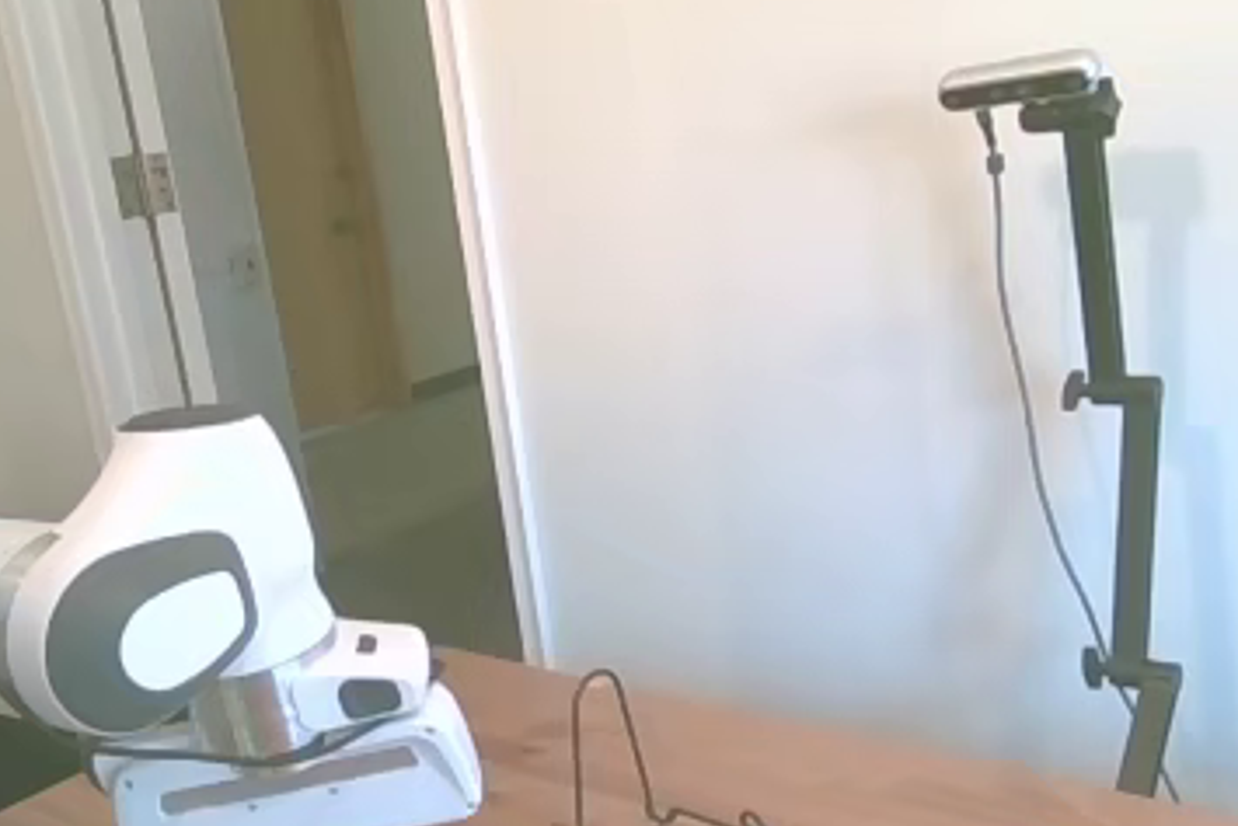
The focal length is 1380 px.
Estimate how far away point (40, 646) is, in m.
0.596
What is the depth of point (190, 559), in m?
0.631
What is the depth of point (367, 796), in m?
0.749
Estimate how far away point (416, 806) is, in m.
0.753
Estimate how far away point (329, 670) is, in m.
0.710
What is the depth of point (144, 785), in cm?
73.9
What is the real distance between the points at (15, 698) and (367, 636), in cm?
19.1
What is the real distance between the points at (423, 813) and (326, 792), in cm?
5.4
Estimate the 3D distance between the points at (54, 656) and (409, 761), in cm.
21.5
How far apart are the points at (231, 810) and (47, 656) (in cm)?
18.8
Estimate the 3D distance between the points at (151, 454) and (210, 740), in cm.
16.0
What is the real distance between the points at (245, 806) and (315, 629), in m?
0.115
